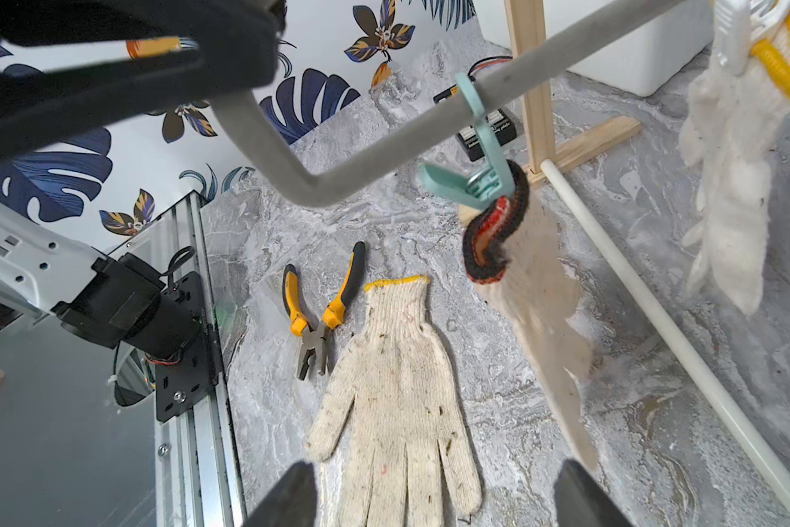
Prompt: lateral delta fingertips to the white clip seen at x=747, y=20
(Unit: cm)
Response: The left/right gap between the gripper fingers and the white clip seen at x=747, y=20 measures 16.2 cm right.

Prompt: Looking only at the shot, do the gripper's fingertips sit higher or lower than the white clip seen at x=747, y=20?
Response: The gripper's fingertips are lower in the shot.

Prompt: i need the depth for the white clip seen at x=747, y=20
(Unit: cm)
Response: The camera is separated from the white clip seen at x=747, y=20 by 21.1 cm.

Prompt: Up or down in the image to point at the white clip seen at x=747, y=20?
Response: In the gripper's camera frame, the direction toward the white clip seen at x=747, y=20 is up.

